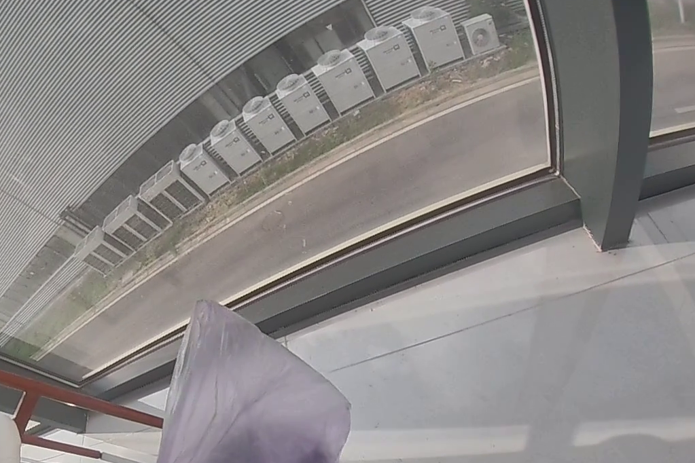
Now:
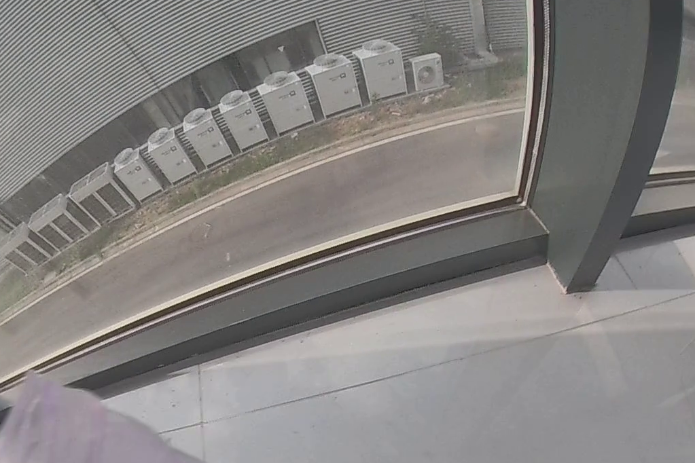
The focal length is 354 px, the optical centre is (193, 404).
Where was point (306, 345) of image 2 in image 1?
[376, 313]
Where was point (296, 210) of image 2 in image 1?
[357, 198]
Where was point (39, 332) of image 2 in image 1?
[146, 317]
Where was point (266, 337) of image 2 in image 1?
[341, 308]
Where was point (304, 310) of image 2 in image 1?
[371, 283]
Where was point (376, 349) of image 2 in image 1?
[435, 311]
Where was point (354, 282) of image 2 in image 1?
[412, 255]
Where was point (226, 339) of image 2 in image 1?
[307, 312]
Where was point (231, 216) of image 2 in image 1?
[303, 208]
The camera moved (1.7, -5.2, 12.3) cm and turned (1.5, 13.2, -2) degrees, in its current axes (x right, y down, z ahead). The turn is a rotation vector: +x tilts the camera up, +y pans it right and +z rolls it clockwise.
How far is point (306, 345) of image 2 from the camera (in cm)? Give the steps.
Match in image 1: (376, 313)
Lens distortion: too large to triangulate
Depth: about 56.6 cm
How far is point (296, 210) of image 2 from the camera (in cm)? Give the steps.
Match in image 1: (357, 198)
Lens distortion: too large to triangulate
Depth: about 46.4 cm
